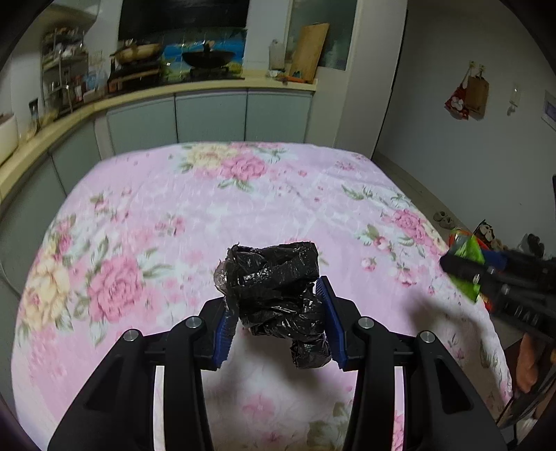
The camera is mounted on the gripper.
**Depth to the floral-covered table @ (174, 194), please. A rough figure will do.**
11 in

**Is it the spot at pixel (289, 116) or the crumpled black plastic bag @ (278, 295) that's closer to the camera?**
the crumpled black plastic bag @ (278, 295)

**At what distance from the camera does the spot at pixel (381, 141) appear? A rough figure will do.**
86 in

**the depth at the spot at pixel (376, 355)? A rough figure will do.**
2 in

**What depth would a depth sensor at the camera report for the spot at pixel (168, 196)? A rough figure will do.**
11 in

